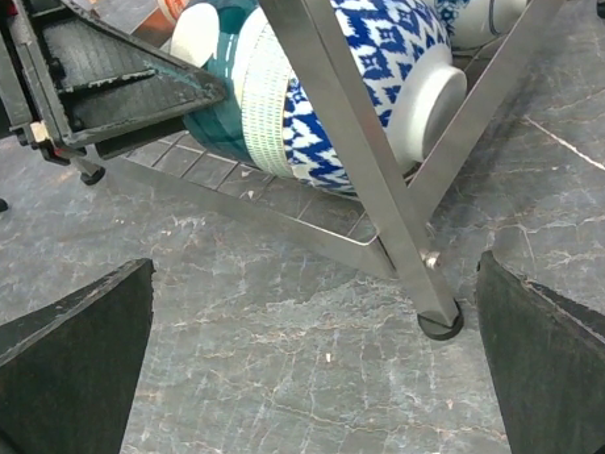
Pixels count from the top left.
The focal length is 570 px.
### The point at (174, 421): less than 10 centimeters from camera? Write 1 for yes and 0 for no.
0

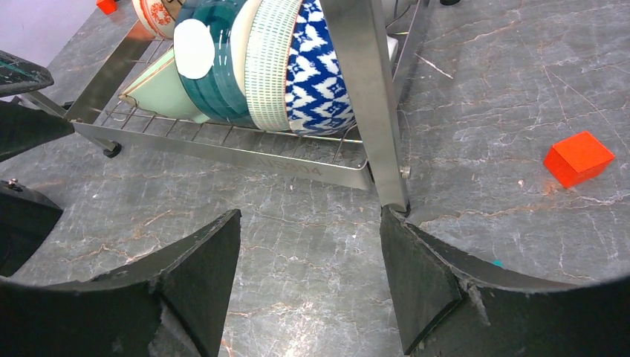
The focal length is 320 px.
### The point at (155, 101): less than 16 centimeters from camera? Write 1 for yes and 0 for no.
0

